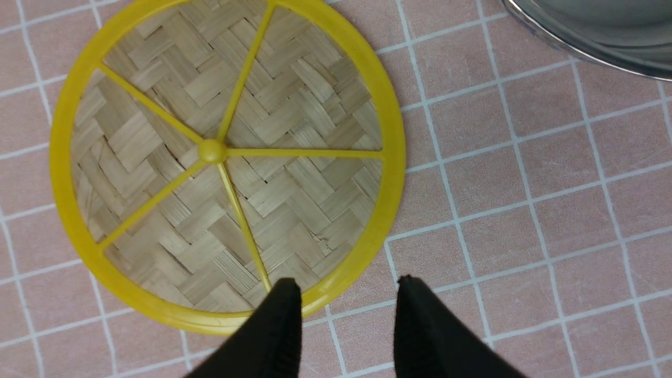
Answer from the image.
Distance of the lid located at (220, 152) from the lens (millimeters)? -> 265 millimeters.
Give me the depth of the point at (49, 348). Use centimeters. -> 30.6 centimeters.
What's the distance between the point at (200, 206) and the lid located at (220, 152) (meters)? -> 0.038 meters.
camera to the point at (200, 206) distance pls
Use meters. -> 0.280 meters.
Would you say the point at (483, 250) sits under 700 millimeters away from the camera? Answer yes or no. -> Yes.
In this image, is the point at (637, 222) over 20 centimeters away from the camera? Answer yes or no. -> Yes.
